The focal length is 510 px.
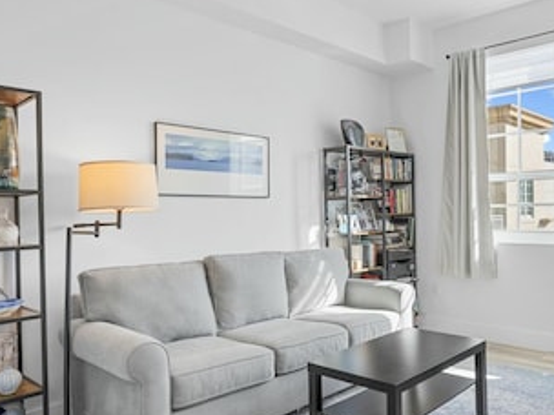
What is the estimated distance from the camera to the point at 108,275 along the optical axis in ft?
9.66

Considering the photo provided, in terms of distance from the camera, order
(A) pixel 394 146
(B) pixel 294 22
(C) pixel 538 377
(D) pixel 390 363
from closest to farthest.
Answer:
(D) pixel 390 363 → (C) pixel 538 377 → (B) pixel 294 22 → (A) pixel 394 146

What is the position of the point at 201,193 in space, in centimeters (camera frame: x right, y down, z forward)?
(-48, -9, 365)

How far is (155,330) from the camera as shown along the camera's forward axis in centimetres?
294

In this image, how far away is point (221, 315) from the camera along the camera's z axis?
3246 millimetres

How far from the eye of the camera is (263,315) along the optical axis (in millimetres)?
3382

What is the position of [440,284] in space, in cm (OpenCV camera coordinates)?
(155, 73, 459)

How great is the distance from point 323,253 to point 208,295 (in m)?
1.03

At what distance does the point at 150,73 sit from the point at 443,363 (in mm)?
2506

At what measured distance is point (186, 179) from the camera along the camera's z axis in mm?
3585

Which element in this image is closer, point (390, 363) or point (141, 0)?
point (390, 363)

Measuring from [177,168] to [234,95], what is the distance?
728 mm

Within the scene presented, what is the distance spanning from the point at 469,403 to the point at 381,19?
3249 mm

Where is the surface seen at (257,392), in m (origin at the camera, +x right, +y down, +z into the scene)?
(-0.08, 0.95, 2.66)

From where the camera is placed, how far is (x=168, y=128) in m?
3.50

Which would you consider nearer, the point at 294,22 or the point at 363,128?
the point at 294,22

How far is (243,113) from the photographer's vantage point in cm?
391

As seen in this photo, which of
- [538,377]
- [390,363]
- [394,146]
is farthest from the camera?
[394,146]

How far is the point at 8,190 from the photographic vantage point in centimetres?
259

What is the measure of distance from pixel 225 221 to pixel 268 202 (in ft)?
1.38

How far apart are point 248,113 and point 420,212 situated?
6.29 feet

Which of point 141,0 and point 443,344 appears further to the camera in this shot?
point 141,0

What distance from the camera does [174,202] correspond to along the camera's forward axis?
354 cm
